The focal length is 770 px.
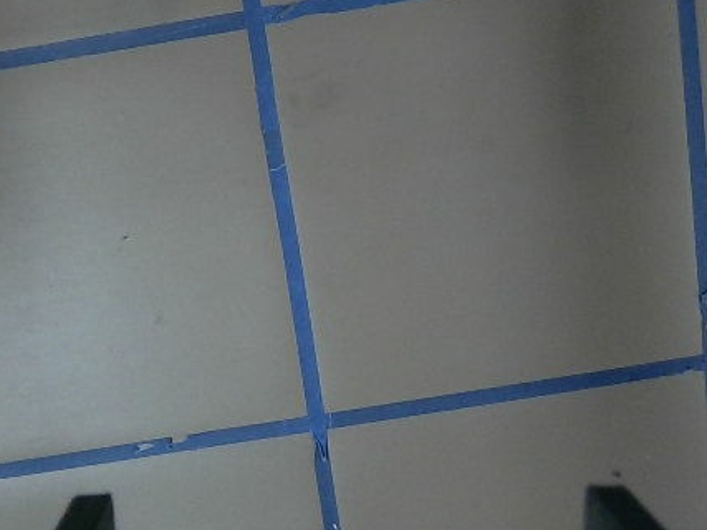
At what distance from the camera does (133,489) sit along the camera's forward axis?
0.469 meters

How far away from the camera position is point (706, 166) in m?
0.457

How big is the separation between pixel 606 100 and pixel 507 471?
0.749ft

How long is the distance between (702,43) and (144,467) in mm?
407

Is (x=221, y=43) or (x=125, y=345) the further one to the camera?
(x=125, y=345)

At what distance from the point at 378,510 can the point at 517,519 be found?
86mm

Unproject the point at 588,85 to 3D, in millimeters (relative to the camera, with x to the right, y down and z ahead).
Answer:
(131, -101, 442)

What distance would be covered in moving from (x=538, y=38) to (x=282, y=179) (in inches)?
6.41

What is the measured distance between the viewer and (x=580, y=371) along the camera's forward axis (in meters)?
0.477

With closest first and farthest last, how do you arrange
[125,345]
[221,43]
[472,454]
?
[221,43] < [125,345] < [472,454]

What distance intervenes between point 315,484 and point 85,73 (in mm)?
279

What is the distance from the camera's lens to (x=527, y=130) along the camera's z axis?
44.4 centimetres

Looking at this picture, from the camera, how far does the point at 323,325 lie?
0.458m

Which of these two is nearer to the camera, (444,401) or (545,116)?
(545,116)

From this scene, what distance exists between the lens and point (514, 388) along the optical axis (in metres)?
0.476

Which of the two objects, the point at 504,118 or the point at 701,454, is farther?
the point at 701,454

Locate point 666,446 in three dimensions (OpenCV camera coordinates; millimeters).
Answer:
(189, 110, 492)

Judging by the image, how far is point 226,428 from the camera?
1.529ft

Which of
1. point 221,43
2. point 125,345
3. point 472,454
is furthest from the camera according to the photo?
point 472,454

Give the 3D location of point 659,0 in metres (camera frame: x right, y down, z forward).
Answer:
(0.169, -0.146, 0.435)

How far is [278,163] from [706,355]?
0.917 feet

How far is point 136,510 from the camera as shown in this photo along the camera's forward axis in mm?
472

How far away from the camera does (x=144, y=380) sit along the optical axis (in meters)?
0.455
